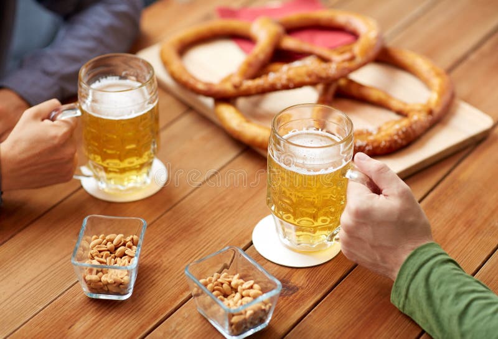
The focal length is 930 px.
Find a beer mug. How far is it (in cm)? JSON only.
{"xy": [310, 175], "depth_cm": 95.1}
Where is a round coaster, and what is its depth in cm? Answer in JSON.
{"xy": [282, 252], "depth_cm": 102.7}
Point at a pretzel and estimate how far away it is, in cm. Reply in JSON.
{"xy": [367, 94], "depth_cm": 124.0}
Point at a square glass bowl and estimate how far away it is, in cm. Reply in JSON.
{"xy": [107, 269], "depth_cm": 95.2}
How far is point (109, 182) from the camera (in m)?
1.115
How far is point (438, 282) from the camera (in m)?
0.917
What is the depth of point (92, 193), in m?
1.115
